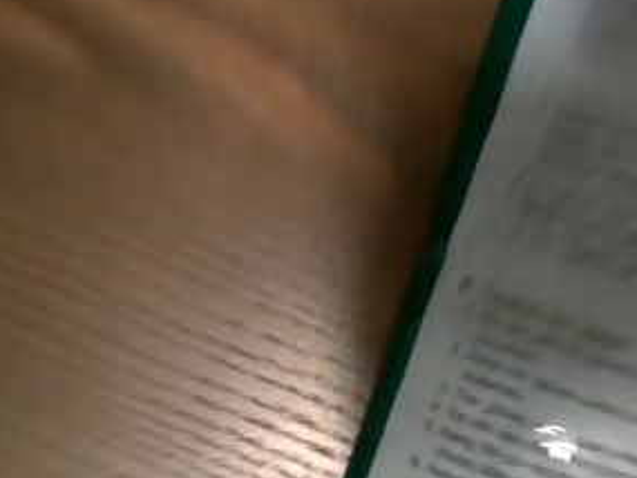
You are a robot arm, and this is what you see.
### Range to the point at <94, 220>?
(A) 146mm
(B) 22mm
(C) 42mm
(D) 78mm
(A)

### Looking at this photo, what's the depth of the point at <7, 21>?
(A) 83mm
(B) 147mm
(B)

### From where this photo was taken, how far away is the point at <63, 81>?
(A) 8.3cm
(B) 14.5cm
(B)

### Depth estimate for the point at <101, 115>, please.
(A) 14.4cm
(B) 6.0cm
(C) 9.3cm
(A)

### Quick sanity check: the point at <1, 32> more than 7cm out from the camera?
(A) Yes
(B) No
(A)

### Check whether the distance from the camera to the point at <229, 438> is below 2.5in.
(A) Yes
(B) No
(B)

